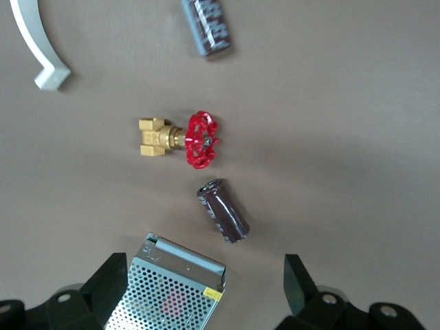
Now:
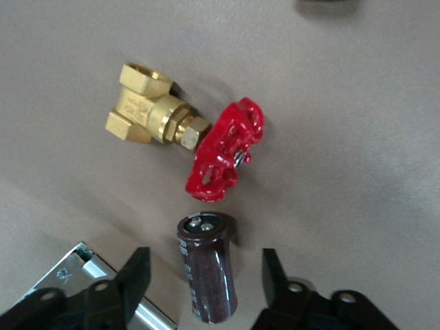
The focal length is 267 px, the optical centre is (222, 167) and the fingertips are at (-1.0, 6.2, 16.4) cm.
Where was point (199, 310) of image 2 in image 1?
[226, 235]
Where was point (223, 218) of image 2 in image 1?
[219, 179]
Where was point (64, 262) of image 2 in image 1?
[144, 244]
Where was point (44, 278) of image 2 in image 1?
[137, 253]
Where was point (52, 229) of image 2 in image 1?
[130, 232]
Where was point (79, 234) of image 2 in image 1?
[146, 228]
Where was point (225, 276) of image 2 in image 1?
[232, 209]
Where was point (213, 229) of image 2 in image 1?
[214, 185]
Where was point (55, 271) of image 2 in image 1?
[141, 248]
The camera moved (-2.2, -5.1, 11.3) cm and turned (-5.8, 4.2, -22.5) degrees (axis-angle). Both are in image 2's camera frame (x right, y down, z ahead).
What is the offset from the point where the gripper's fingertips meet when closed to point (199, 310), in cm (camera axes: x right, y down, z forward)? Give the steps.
Same point in image 1: (226, 235)
Lens distortion: small
Corrected for the turn = (226, 235) rotated by (5.8, -4.2, 22.5) degrees = (186, 200)
Disparity in y = 200 - 310 = -110 px
Pixels from centre = 200 - 167 = 33 px
Depth = (focal length * move down - pixels from centre * move ahead) / disparity = (267 * (-5.1) - 33 * 11.3) / (-110) = (-1361.7 - 372.9) / (-110) = -1734.6 / (-110) = 15.8 cm
Right of the camera = (x - centre x) * depth / focal length = (199 - 222) * 15.8 / 267 = -1.4 cm
Down from the camera = (y - centre y) * depth / focal length = (310 - 167) * 15.8 / 267 = 8.5 cm
Offset = (right, down, depth) - fingertips = (-1.4, 8.5, 15.8) - (-1.0, 6.2, 16.4) = (-0.4, 2.3, -0.6) cm
Between the fingers? no
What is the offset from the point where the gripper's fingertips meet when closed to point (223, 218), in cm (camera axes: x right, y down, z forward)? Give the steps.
Same point in image 1: (219, 179)
Lens distortion: small
Corrected for the turn = (219, 179) rotated by (5.8, -4.2, 22.5) degrees = (201, 147)
Disparity in y = 147 - 218 = -71 px
Pixels from centre = 147 - 167 = -20 px
Depth = (focal length * move down - pixels from centre * move ahead) / disparity = (267 * (-5.1) - (-20) * 11.3) / (-71) = (-1361.7 - (-226)) / (-71) = -1135.7 / (-71) = 16.0 cm
Right of the camera = (x - centre x) * depth / focal length = (223 - 222) * 16.0 / 267 = 0.1 cm
Down from the camera = (y - centre y) * depth / focal length = (218 - 167) * 16.0 / 267 = 3.1 cm
Offset = (right, down, depth) - fingertips = (0.1, 3.1, 16.0) - (-1.0, 6.2, 16.4) = (1.1, -3.1, -0.4) cm
Between the fingers? no
